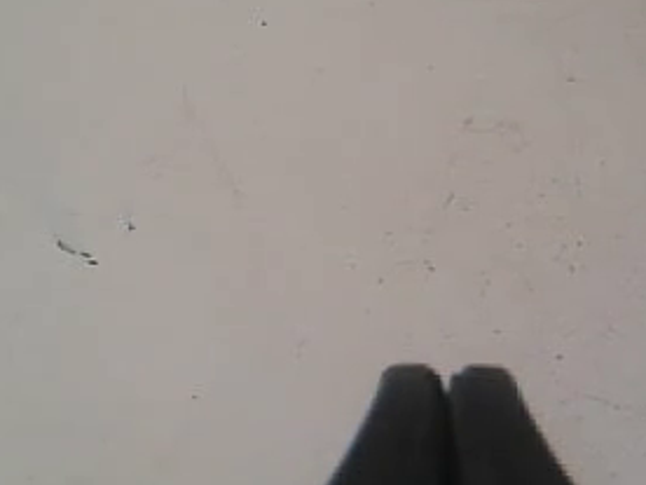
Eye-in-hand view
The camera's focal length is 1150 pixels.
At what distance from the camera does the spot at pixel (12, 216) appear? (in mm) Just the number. 330
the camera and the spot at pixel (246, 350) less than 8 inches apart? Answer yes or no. No
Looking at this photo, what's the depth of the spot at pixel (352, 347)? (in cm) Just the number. 30.4
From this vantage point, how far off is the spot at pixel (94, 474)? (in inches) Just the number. 10.8
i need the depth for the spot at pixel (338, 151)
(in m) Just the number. 0.359
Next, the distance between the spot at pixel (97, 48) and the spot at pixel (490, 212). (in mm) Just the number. 144
